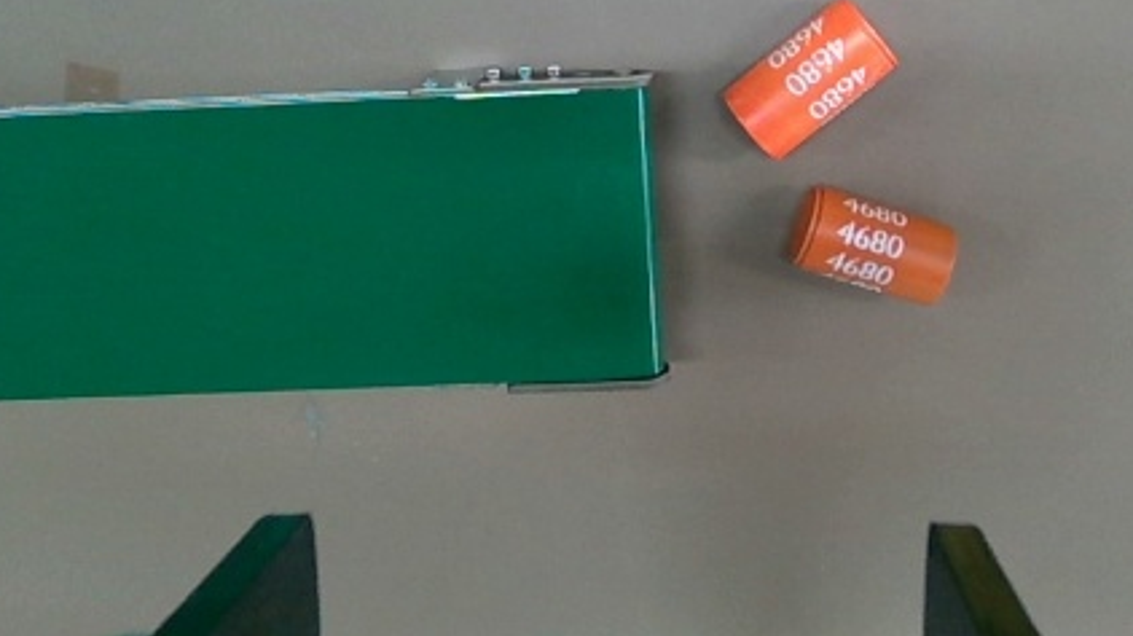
**left or right: which way must the cylinder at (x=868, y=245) shift to be centred horizontally in the frame?**
Left

**Is the cylinder narrow enough to be grasped by fingers that can open only to 7 cm? Answer yes or no.**
Yes

